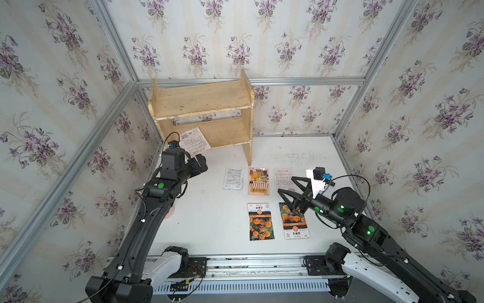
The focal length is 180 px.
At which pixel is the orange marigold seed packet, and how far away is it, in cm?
(261, 227), 84.6 cm
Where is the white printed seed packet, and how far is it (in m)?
(234, 176), 1.022 m
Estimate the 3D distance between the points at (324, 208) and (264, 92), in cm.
72.5
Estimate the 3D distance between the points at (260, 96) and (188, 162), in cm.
62.1
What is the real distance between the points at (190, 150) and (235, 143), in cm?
21.7
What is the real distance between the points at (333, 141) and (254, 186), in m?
0.66
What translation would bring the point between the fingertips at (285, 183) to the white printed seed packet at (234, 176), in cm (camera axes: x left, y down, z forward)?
19.6, 2.5, 38.5
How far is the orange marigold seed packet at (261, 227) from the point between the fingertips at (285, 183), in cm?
32.0
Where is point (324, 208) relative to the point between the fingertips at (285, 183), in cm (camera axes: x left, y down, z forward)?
-9.4, 5.6, -9.3
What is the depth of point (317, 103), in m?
1.10
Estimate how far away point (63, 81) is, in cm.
59.5
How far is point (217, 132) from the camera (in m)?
0.95
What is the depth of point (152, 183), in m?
0.50
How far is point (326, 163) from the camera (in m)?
1.10
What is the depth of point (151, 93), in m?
0.71
